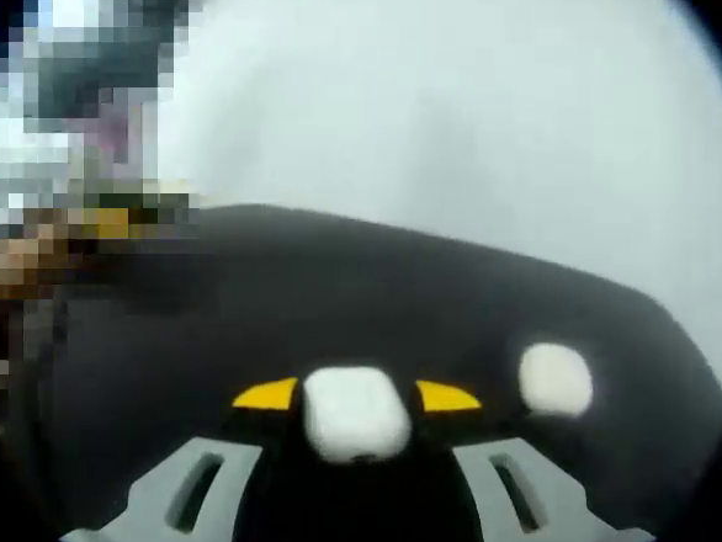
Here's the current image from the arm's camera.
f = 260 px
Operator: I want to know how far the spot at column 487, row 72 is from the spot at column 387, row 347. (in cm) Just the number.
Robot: 54.1
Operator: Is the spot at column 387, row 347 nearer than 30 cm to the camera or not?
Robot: yes
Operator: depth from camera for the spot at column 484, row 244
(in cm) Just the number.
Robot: 49.8
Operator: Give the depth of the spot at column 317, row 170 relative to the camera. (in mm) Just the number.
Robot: 670
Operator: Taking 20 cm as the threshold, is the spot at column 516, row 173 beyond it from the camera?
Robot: yes
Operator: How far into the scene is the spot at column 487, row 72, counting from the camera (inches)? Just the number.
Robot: 14.2
